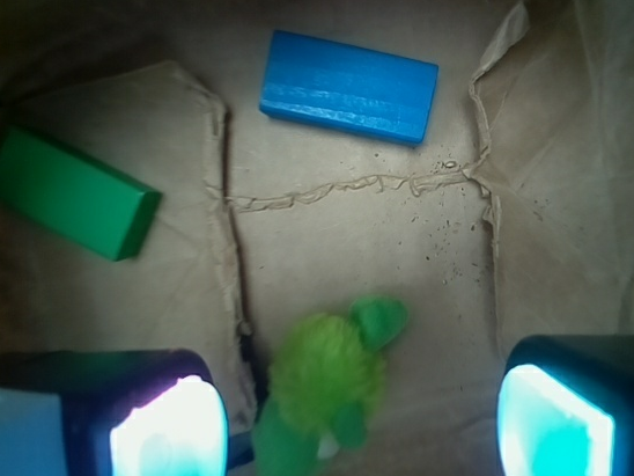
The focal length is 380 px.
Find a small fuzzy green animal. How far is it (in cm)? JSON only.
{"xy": [326, 390], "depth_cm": 12.6}
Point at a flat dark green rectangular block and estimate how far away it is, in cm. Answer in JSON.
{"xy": [72, 193], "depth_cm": 14.0}
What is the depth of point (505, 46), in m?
0.126
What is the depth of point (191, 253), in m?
0.155
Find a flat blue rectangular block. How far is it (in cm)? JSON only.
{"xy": [349, 85], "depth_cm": 13.8}
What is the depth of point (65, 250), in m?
0.154
